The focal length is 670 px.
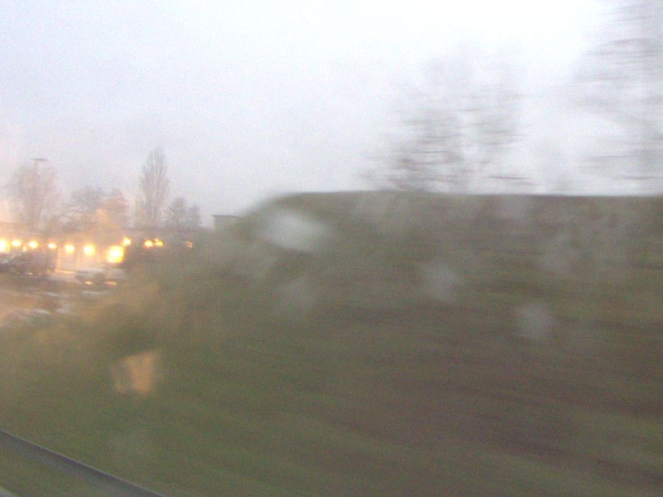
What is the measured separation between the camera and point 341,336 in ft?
25.6

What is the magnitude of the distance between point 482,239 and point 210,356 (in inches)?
146

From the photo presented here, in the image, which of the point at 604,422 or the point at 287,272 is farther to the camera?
the point at 287,272

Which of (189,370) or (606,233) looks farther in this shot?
(189,370)

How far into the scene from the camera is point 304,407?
6820mm

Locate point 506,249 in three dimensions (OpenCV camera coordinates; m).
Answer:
(2.15, 0.00, 8.07)

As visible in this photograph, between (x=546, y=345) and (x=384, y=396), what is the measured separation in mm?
1673

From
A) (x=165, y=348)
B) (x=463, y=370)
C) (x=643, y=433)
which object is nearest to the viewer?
(x=643, y=433)

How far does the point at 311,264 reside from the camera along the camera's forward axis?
32.3 ft

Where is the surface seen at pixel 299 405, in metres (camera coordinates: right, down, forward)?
(-0.32, 1.56, 6.95)

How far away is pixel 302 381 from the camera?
23.9ft

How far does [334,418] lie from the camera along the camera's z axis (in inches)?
257

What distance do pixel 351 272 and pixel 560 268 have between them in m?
2.92

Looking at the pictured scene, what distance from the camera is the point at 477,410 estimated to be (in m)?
5.81

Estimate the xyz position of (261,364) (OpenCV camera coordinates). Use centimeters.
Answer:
(-79, 130, 793)

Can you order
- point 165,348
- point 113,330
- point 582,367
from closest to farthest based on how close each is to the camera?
point 582,367 → point 165,348 → point 113,330

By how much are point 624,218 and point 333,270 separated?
3.91 m

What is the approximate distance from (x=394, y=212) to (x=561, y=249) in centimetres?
333

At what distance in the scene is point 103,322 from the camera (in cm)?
1122

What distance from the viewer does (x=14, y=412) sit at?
8.78m

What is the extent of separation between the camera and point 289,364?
25.0 ft

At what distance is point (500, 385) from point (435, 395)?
0.65m

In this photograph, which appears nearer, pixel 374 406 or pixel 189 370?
pixel 374 406
